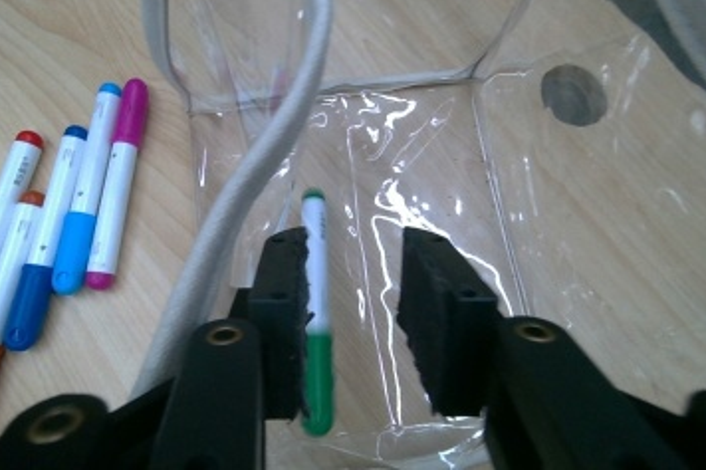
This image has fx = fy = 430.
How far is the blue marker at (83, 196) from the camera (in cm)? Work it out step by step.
True size ≈ 13.1 cm
Edges: (64, 294), (106, 84)
Size in the image = √((106 - 64)² + (294 - 84)²) = 214 px
Depth = focal length · true size / size in the image = 430 · 13.1 / 214 = 26.3 cm
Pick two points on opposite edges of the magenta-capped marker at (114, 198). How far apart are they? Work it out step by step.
True size ≈ 13.2 cm
Edges: (97, 287), (139, 79)
Size in the image = √((139 - 97)² + (287 - 79)²) = 212 px
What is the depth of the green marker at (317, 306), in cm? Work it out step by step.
True size ≈ 14.1 cm
Edges: (317, 189), (317, 435)
Size in the image = 435 - 189 = 246 px
Depth = focal length · true size / size in the image = 430 · 14.1 / 246 = 24.6 cm
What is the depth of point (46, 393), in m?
0.239
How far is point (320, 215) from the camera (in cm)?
26.1
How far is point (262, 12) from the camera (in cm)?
30.8
